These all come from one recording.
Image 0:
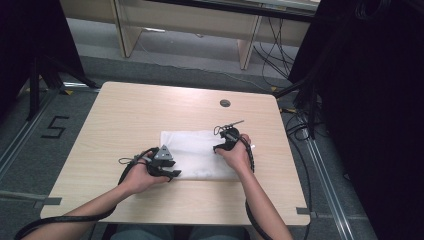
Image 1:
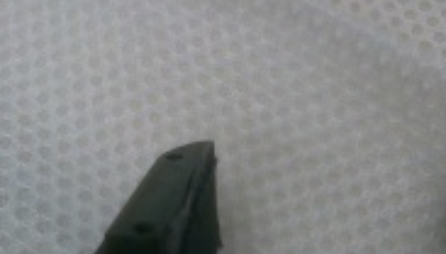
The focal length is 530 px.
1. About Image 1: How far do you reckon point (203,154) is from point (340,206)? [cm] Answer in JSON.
{"result_cm": 3.8}
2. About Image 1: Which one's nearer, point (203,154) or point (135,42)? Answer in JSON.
{"result": "point (203,154)"}
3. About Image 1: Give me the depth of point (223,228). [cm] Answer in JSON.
{"result_cm": 11.1}
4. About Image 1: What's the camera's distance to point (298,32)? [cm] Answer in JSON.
{"result_cm": 12.2}
